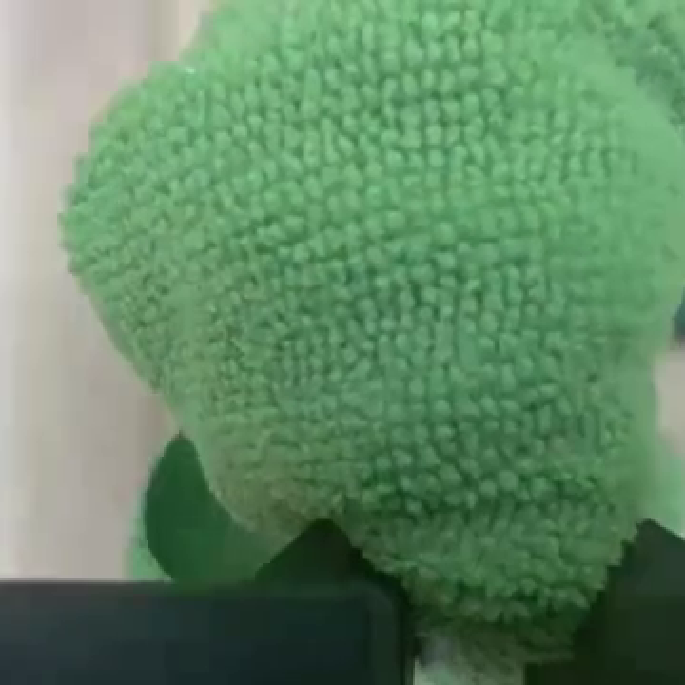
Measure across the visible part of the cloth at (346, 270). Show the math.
True size ≈ 7.5 cm
Edges: (66, 193), (657, 356)
Apparent size = √((657 − 66)² + (356 − 193)²) = 613 px
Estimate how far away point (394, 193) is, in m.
0.064
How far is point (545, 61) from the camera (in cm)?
6.5
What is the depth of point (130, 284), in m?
0.076
